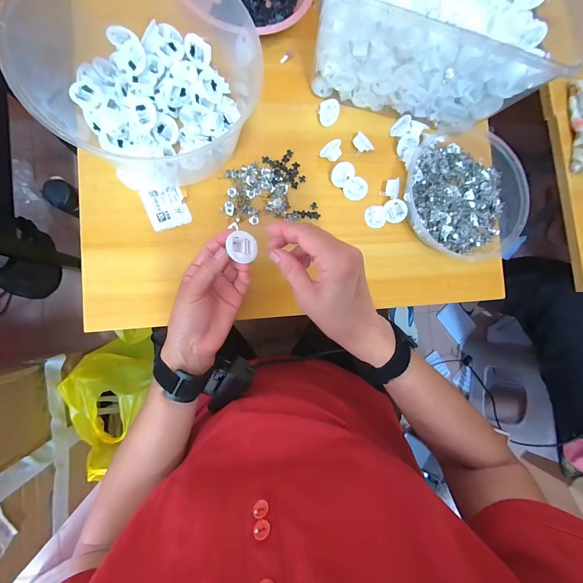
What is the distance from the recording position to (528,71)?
0.988 feet

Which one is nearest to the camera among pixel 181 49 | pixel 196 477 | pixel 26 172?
pixel 196 477

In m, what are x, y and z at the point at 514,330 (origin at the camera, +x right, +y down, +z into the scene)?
(0.723, 0.126, 0.878)

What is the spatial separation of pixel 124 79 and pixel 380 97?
12.86 inches

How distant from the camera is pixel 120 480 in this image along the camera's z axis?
10.64 inches

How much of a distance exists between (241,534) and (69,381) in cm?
56.6

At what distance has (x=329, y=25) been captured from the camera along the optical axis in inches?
11.53

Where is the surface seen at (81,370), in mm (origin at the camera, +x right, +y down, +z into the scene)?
(-447, 168, 575)

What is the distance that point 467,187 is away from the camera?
0.42 meters

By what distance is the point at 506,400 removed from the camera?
940 mm

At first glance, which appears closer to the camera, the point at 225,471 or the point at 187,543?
the point at 187,543

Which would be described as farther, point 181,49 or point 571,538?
point 181,49

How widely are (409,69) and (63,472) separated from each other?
3.031ft

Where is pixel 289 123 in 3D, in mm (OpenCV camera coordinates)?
(-3, -239, 384)

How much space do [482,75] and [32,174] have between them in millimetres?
1039

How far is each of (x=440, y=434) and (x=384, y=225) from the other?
0.891ft

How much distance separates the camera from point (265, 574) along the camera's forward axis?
0.18 metres

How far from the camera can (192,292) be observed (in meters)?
0.27

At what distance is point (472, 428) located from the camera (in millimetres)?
268

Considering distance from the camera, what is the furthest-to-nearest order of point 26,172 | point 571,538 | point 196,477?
1. point 26,172
2. point 196,477
3. point 571,538

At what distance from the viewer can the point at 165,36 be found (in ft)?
1.08

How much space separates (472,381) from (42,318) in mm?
1351

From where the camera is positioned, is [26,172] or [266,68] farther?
[26,172]
